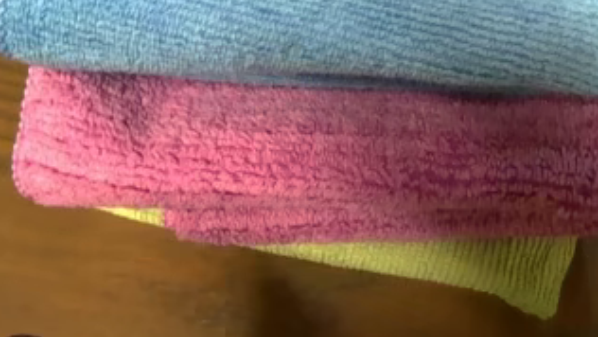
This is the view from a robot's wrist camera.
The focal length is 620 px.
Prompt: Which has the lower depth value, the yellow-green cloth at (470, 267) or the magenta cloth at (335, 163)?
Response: Looks like the magenta cloth.

